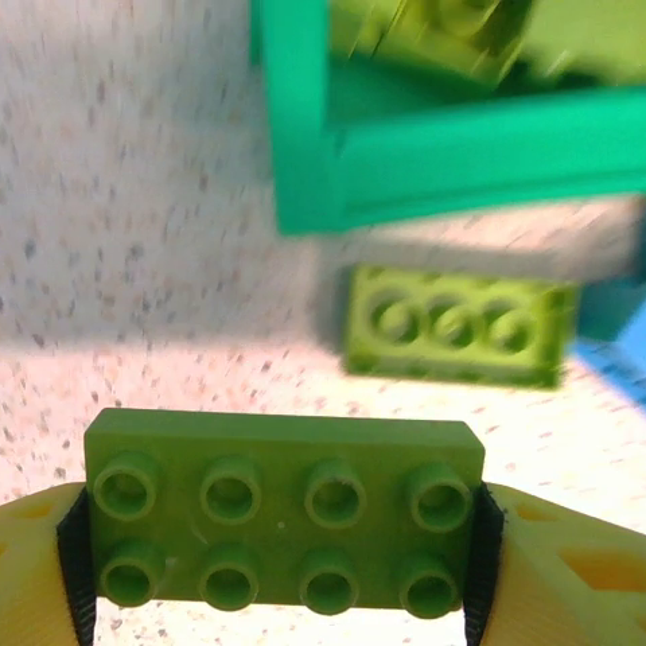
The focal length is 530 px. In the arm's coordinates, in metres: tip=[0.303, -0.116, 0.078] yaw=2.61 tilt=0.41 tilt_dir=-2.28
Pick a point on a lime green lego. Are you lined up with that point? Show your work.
Lime green lego: at (280, 509)
Where the gripper would land: (280, 514)
Error right in the picture ≈ 0.000 m
Error up in the picture ≈ 0.004 m
Picture right, in the arm's axes = (cos(yaw), sin(yaw)) = (cos(2.61), sin(2.61)) = (-0.862, 0.507)
Picture up, in the arm's axes = (-sin(yaw), cos(yaw)) = (-0.507, -0.862)
Move = error right × picture right + error up × picture up = 0.000 × (-0.862, 0.507) + 0.004 × (-0.507, -0.862) = (-0.002, -0.003) m
Target = tip + move = (0.303, -0.116) + (-0.002, -0.003) = (0.301, -0.119) m
Length of the move = √((-0.002)² + (-0.003)²) = 0.004 m
Lined up (within 0.02 m)? 0.004 < 0.02, so yes
